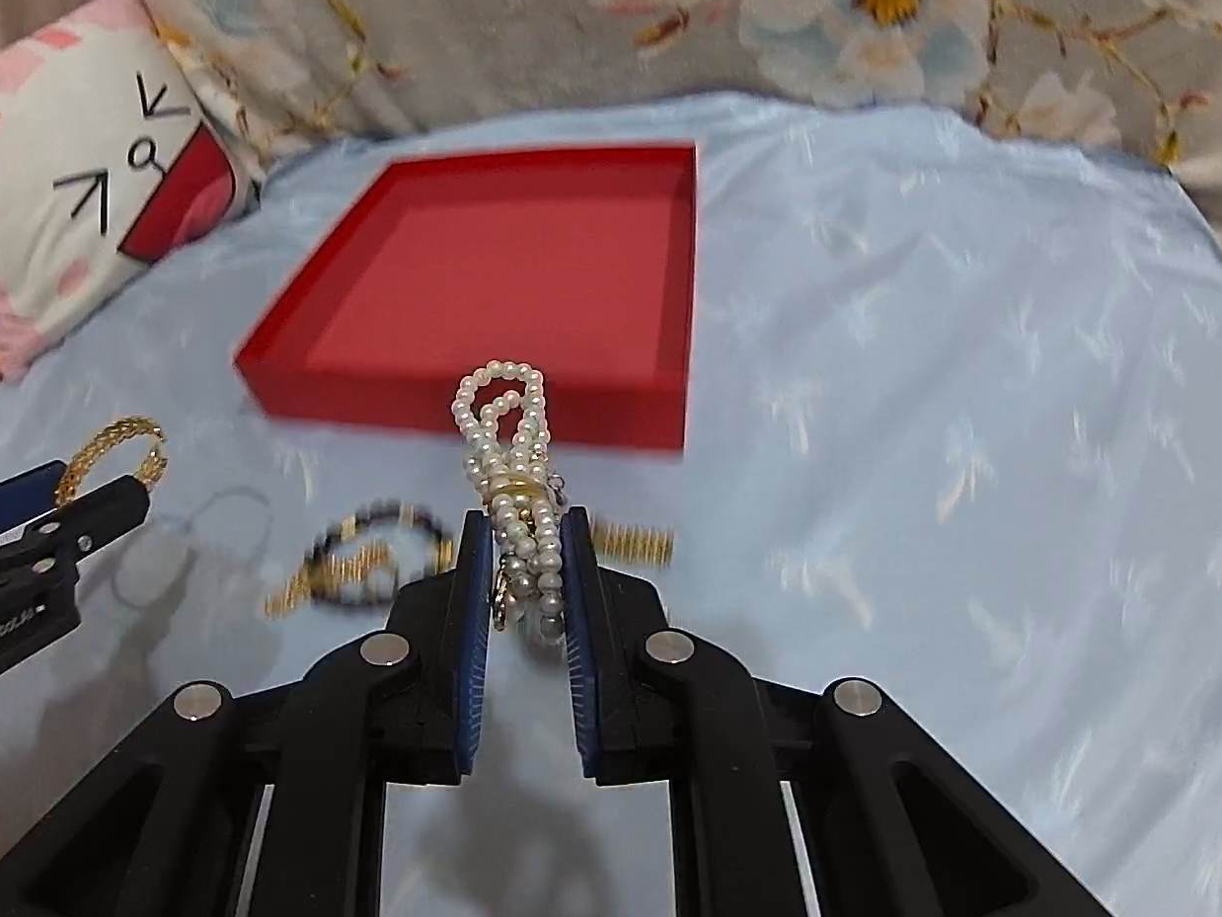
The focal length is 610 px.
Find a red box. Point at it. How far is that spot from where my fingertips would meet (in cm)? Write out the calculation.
Where the fingertips would meet: pixel (532, 550), depth ~ 12.9 cm
Red box: pixel (549, 259), depth ~ 41.0 cm
Forward = object depth - fingertip depth = 41.0 - 12.9 = 28.1 cm
Right of the fingertips ~ 1.4 cm
Down from the fingertips ~ -12.0 cm
Total distance = sqrt(forward**2 + right**2 + down**2) = sqrt(28.1**2 + 1.4**2 + (-12.0)**2) = 30.6 cm
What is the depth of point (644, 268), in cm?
38.5
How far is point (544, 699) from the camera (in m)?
0.206
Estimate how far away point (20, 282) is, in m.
0.434
